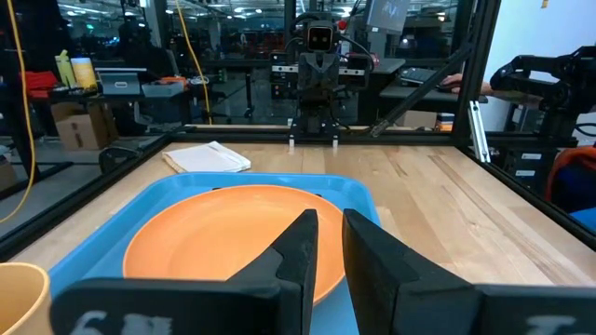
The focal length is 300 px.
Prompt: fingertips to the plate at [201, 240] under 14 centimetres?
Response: nope

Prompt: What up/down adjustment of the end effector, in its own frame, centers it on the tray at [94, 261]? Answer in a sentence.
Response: The gripper should go 16.2 centimetres down.

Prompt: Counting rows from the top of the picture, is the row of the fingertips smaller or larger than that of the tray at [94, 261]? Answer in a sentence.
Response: The row number is smaller for the fingertips.

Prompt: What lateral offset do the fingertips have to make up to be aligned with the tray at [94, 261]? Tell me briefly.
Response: Approximately 25.0 centimetres left.

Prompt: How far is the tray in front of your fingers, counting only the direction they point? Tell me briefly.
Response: About 19.3 centimetres along the axis.

